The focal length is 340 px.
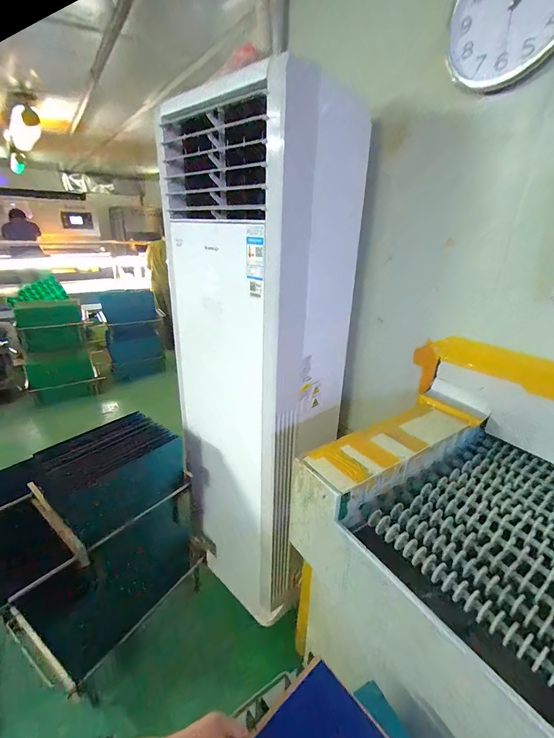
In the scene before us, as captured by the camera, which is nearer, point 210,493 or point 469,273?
point 469,273

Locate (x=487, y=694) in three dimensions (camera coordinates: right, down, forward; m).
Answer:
(0.302, 0.467, 0.491)

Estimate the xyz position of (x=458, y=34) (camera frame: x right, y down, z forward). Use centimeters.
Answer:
(45.4, -83.5, 85.4)

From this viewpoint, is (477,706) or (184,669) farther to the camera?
(184,669)

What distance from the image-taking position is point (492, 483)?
850mm

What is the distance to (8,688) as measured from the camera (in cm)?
132.0

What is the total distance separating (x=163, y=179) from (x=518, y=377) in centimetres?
124.1

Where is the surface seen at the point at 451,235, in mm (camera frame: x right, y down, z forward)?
(499, -383, 978)

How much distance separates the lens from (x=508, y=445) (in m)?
0.98

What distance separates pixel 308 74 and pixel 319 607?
1202 mm

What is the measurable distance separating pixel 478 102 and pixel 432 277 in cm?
43.1

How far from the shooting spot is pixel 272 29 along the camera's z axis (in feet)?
4.59

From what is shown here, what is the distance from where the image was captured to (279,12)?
1.34m

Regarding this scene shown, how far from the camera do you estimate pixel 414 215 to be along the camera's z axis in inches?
40.60

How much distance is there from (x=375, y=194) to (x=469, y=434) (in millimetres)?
808

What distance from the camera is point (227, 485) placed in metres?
1.60

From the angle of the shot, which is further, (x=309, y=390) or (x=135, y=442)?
(x=135, y=442)

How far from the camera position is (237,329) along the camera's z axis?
50.89 inches

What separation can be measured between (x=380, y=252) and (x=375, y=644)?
1.04 m

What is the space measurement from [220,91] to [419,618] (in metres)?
1.26

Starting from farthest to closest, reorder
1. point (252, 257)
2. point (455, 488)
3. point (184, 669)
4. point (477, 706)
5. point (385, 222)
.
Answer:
point (184, 669)
point (385, 222)
point (252, 257)
point (455, 488)
point (477, 706)

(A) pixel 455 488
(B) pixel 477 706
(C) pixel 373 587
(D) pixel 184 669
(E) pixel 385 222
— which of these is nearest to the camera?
(B) pixel 477 706

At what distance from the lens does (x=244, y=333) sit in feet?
4.27
